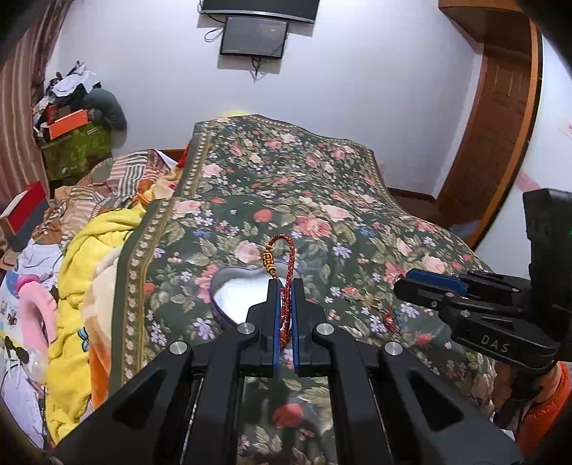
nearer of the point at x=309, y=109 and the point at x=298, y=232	the point at x=298, y=232
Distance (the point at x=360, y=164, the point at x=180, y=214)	0.732 metres
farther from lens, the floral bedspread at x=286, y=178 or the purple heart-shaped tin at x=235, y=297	the floral bedspread
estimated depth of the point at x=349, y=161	0.812 metres
